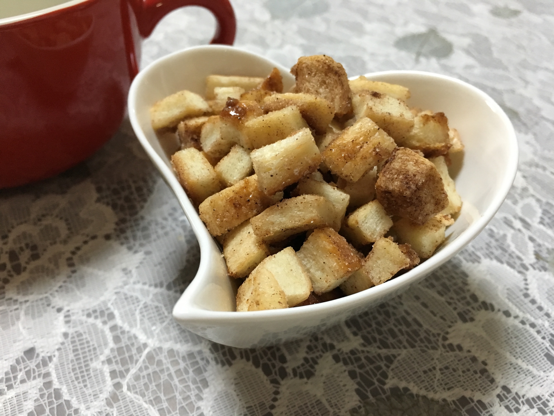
the toasted bread cube seen at x=233, y=205, width
I need it in m. No need to be exact. 0.02 m
Guess the length of the toasted bread cube seen at x=233, y=205. I need it in m. No need to be exact. 0.03 m
The pile of croutons seen at x=312, y=179 width (m)? No need to be exact. 0.12 m
What is the longest dimension of the browned crust seen at x=323, y=81 (m)? No need to be exact. 0.03 m
